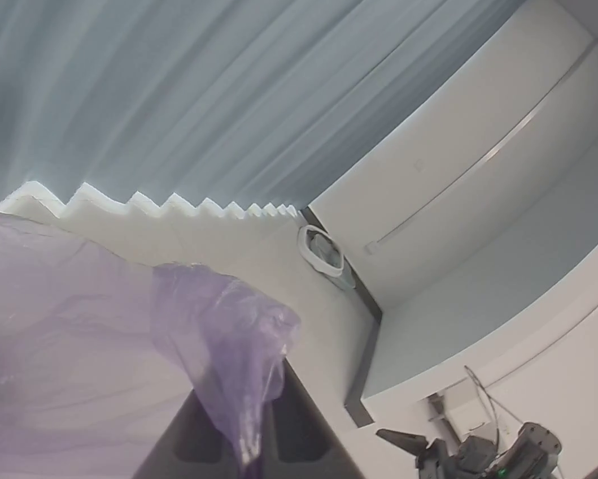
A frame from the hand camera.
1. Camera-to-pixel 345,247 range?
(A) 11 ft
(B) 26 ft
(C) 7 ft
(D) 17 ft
C
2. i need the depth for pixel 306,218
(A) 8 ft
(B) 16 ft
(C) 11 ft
A
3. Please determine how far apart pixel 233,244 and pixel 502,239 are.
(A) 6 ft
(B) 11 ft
A
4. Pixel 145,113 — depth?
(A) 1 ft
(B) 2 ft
B
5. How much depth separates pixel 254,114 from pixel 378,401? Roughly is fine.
1 ft
